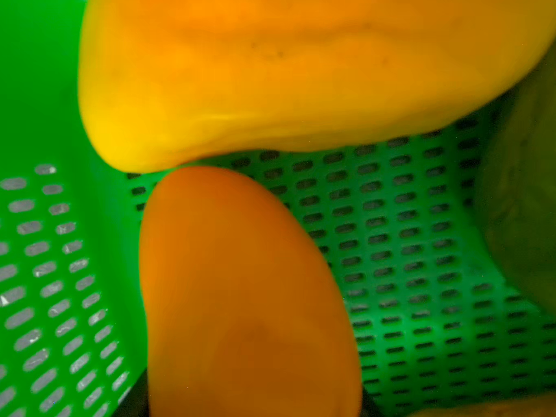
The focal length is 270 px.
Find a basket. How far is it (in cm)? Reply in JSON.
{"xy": [11, 318], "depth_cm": 8.6}
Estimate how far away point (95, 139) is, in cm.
6.9
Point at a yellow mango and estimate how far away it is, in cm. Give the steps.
Position in the image: (222, 64)
Edge pixels: (79, 74), (525, 74)
Apparent size = 525 - 79 = 446 px
Real size: about 9.4 cm
Distance = focal length * real size / apparent size = 270 * 9.4 / 446 = 5.7 cm
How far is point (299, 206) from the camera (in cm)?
10.7
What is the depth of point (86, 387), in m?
0.106
